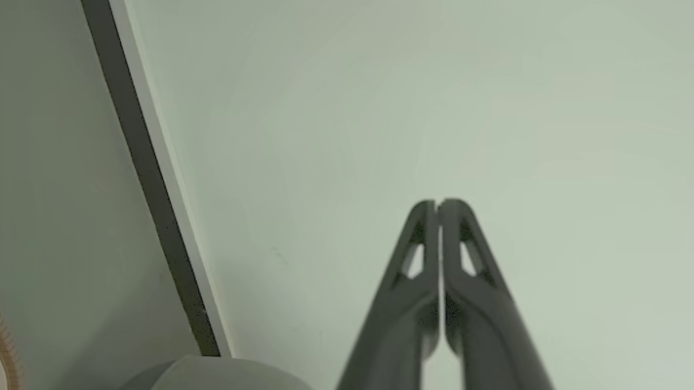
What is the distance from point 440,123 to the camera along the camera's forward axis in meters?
0.692

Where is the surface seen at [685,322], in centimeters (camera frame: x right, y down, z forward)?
(63.0, 24.2, 80.2)

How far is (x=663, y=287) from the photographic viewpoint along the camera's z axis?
771mm

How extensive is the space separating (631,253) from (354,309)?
20.09 inches

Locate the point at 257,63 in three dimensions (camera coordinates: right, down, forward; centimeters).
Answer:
(-12.4, -18.7, 69.8)

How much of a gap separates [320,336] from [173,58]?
1.902ft

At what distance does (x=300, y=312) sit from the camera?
0.955m

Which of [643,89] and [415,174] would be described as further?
[415,174]

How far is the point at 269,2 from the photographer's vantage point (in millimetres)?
647

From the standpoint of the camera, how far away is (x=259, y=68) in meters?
0.703

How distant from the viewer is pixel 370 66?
66.8 cm

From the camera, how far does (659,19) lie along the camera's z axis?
0.555 metres

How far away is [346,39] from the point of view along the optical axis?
65.4 centimetres

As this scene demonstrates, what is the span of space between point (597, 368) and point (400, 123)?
65.4 cm

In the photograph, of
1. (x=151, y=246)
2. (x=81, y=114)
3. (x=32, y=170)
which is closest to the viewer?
(x=32, y=170)

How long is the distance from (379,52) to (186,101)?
0.995 ft

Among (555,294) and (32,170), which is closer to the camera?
(32,170)

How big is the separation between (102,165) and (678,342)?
41.24 inches

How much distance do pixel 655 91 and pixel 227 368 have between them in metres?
0.734

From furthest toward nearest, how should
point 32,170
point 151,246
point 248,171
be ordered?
point 151,246 > point 248,171 > point 32,170

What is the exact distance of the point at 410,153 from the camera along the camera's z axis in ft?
2.389

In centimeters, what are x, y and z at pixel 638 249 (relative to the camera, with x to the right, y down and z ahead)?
(49.3, 9.4, 74.1)

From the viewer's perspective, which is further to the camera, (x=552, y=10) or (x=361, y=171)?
(x=361, y=171)
